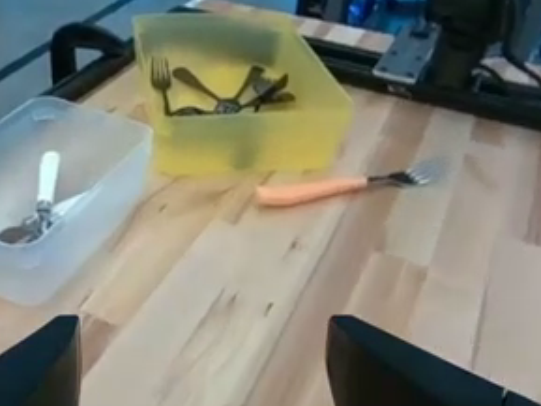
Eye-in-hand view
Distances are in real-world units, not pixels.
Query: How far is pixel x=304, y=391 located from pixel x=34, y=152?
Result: 31.8 centimeters
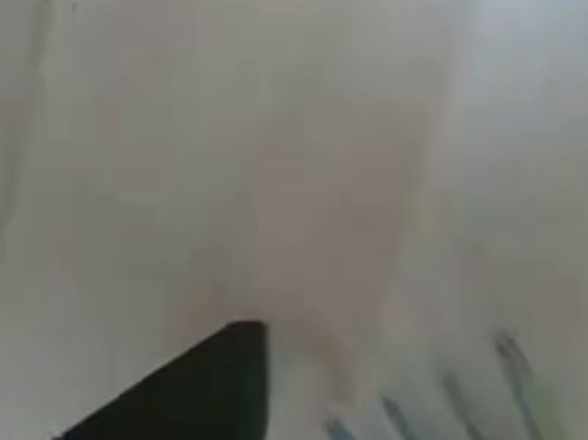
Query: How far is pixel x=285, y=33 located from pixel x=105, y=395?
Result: 4.6 centimeters
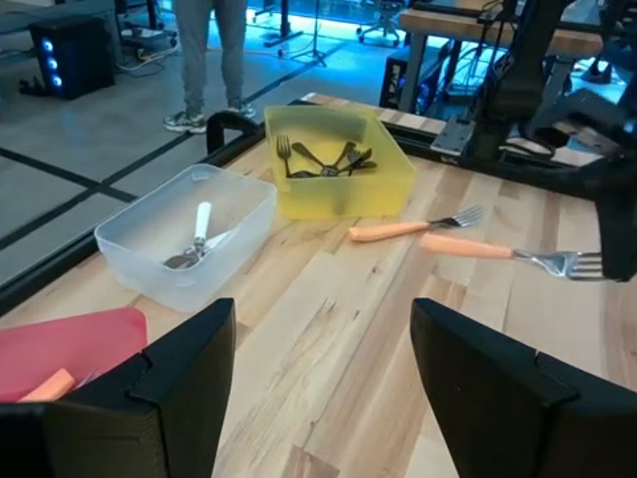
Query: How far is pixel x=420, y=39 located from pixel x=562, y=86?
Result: 59.2 centimeters
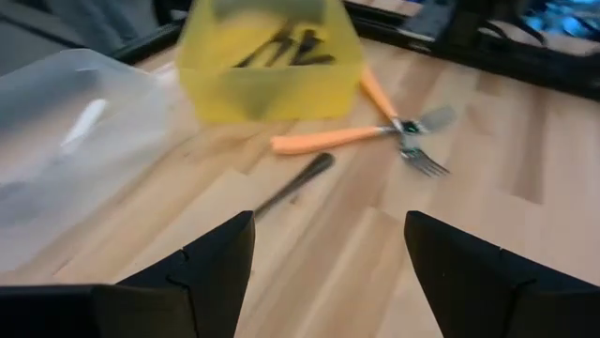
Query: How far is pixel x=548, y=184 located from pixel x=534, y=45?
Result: 26.2 centimeters
